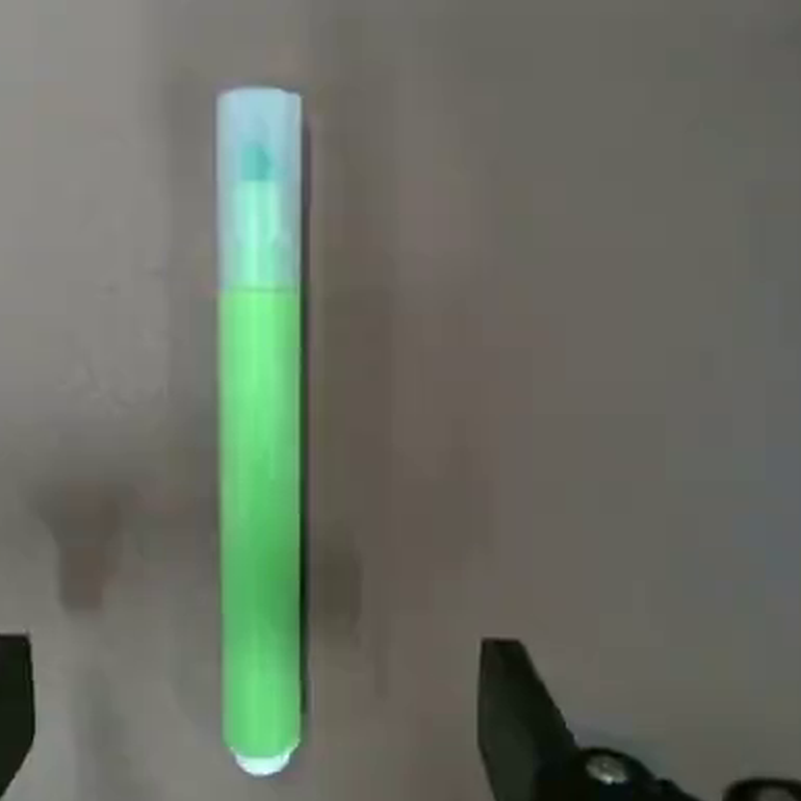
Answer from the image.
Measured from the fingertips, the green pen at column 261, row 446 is 4.0cm away.
